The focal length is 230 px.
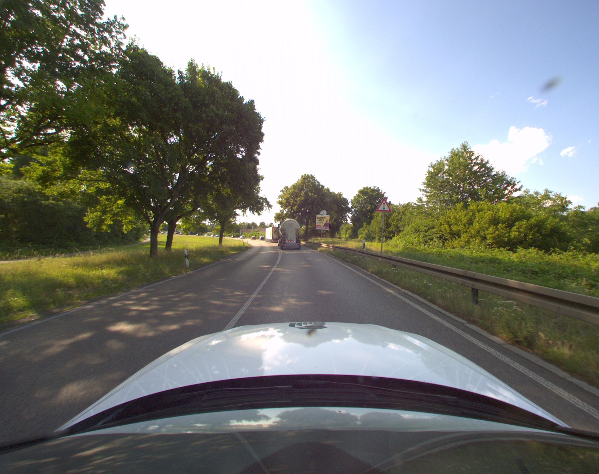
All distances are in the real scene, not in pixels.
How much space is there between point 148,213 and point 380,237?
2976 centimetres

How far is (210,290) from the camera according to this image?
22.7ft

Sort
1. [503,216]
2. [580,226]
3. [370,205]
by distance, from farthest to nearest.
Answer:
[370,205]
[580,226]
[503,216]

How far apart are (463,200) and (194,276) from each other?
23.1 metres

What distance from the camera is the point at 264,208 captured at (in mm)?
37630

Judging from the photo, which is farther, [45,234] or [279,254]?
[45,234]

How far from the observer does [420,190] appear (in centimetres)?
2151

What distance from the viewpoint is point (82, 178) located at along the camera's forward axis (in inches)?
875

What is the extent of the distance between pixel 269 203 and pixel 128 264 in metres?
31.5

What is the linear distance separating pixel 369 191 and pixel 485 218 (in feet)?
177

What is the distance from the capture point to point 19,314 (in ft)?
17.6

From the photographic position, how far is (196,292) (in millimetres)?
6791

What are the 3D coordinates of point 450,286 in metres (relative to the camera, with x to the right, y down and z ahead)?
(3.77, 1.22, 5.65)

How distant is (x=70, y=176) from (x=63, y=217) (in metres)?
13.6

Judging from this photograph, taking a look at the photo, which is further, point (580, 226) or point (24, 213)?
point (580, 226)

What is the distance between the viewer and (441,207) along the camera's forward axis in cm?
2182

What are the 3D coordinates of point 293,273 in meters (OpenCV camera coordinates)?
(-0.23, 1.50, 9.56)

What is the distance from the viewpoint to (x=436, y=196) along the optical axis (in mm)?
20360

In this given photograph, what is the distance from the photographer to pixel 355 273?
9.36 metres

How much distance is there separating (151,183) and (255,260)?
7.41m

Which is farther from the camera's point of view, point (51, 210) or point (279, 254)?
point (51, 210)

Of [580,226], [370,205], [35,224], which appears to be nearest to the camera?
[35,224]

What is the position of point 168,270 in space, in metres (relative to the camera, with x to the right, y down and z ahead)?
(-6.17, 1.56, 10.95)
